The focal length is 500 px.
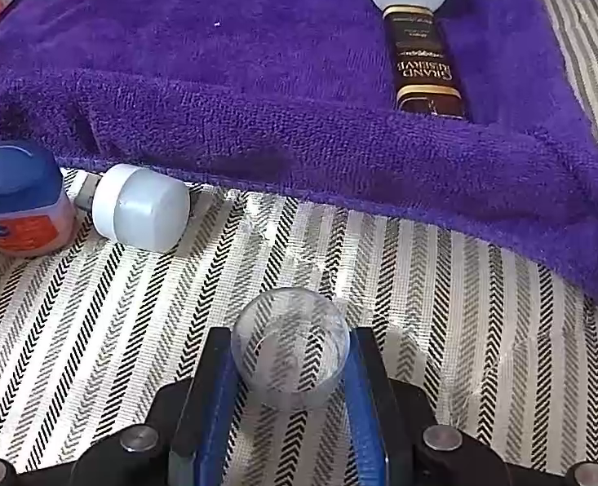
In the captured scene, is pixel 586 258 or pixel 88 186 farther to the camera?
pixel 88 186

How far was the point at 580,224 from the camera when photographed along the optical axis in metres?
0.123

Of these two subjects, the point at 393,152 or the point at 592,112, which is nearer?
the point at 393,152

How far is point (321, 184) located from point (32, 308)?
3.72 inches

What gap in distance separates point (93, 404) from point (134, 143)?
76mm

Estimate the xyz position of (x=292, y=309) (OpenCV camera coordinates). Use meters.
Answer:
(-0.002, 0.018, 0.132)

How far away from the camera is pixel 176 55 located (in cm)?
19.5

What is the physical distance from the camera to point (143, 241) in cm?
13.6

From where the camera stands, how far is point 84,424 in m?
0.118

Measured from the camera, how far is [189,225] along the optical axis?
0.500ft

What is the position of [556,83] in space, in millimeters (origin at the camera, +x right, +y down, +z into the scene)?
(80, -48, 135)

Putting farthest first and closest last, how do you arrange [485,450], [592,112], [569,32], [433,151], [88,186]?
1. [569,32]
2. [592,112]
3. [88,186]
4. [433,151]
5. [485,450]

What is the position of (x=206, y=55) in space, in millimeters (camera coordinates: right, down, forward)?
(-38, -77, 194)

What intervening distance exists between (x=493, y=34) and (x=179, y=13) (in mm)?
144

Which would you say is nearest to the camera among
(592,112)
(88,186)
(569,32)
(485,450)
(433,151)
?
(485,450)

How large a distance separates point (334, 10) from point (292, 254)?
0.129 m

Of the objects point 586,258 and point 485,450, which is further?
point 586,258

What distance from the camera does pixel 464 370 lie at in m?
0.125

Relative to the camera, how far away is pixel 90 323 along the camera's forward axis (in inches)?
5.30

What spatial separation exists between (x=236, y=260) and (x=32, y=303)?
6.5 cm

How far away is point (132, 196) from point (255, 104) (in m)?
0.042

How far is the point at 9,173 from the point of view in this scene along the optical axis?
4.88 inches

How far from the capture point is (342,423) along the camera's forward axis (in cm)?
11.9
